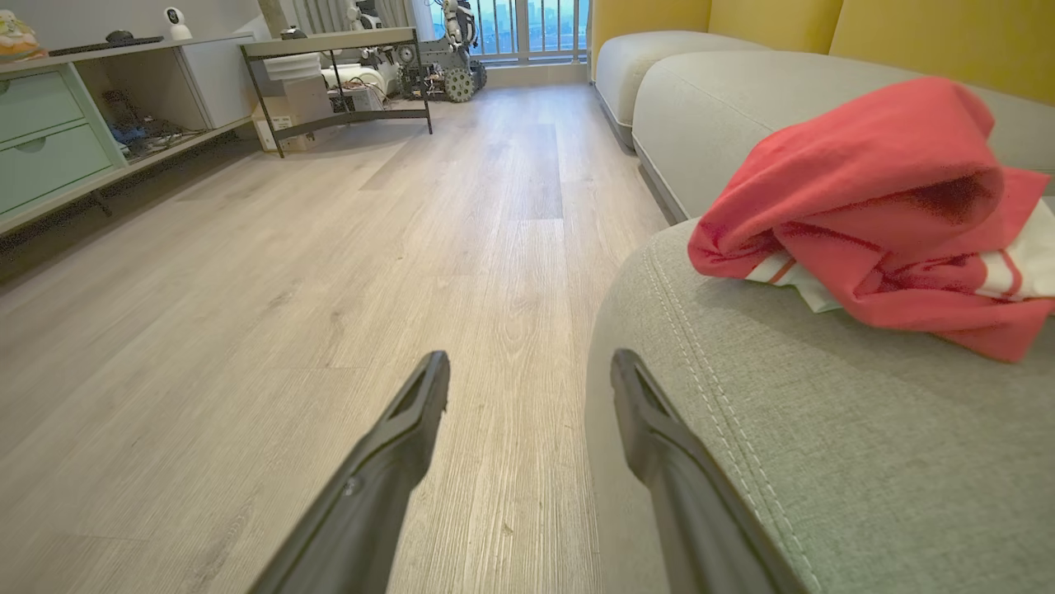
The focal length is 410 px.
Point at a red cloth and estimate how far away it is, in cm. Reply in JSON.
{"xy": [874, 190], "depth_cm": 17.0}
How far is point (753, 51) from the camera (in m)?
1.265
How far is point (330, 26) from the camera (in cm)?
278.3
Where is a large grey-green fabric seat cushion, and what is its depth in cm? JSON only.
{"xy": [877, 434], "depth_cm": 16.8}
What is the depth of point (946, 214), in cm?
16.4
